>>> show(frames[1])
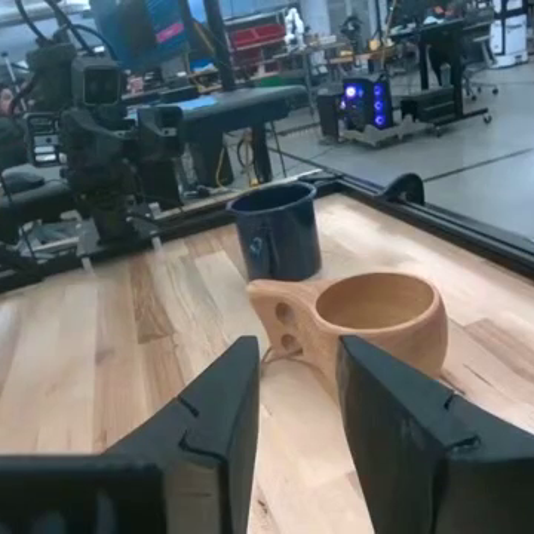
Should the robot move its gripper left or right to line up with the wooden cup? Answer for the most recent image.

right

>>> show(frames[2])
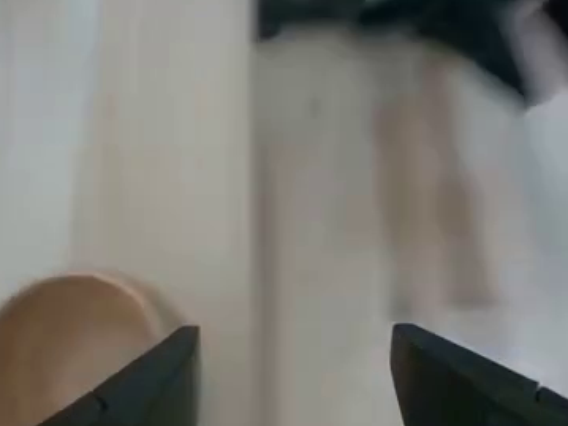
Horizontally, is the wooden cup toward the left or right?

left

